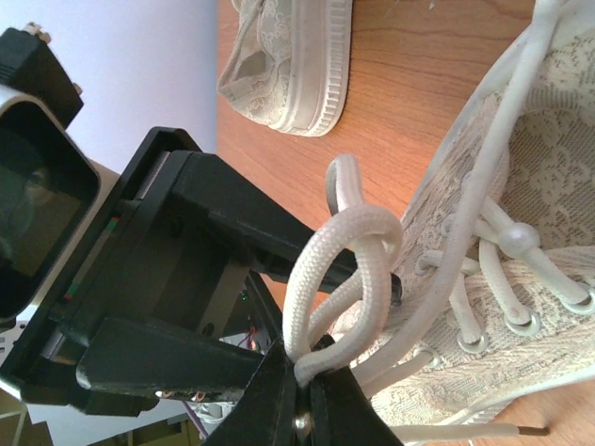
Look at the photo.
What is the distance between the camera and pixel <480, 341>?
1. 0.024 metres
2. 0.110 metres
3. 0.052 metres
2. 0.110 metres
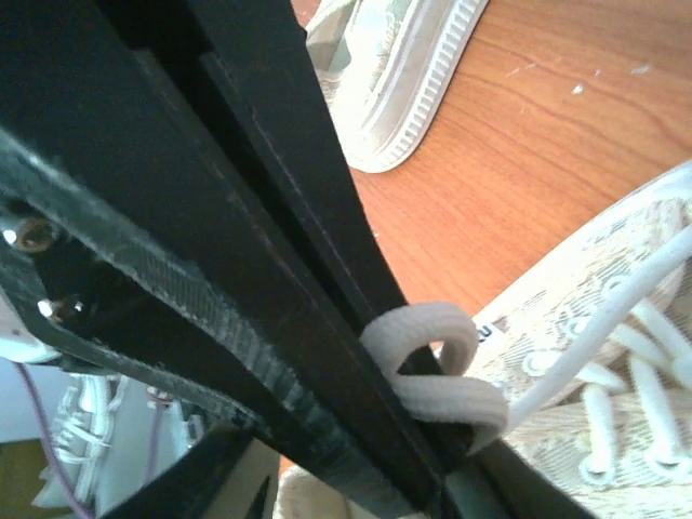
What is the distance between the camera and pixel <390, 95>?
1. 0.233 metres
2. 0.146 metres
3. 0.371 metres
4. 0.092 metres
1. 0.233 metres
